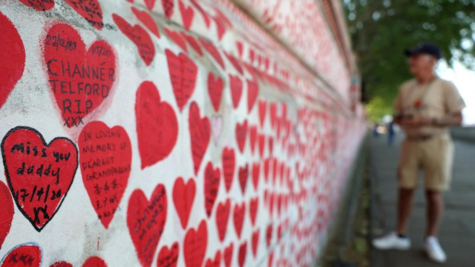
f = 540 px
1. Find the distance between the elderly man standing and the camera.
4.20 m
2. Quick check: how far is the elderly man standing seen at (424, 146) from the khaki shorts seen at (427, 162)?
0.13 m
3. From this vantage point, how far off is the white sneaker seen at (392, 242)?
4.63 m
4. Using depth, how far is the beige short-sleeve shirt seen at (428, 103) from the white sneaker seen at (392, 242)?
1.29 m
